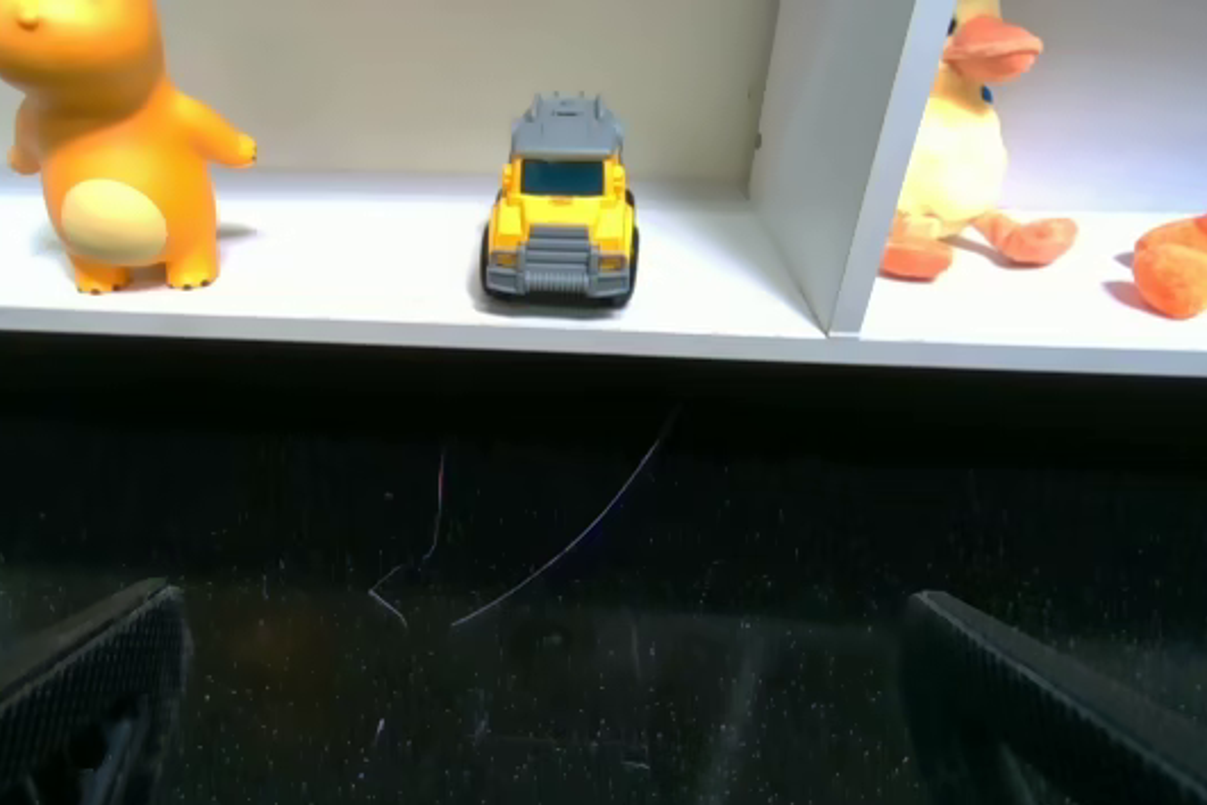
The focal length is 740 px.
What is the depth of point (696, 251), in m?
0.360
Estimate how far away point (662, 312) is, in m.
0.309
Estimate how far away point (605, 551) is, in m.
0.322
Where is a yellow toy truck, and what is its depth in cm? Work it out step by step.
Position in the image: (560, 242)
Edge pixels: (556, 297), (571, 99)
Size in pixels = √((571 − 556)² + (297 − 99)²) = 199 px
True size ≈ 7.9 cm
Distance = focal length × true size / size in pixels = 740 × 7.9 / 199 = 29.4 cm
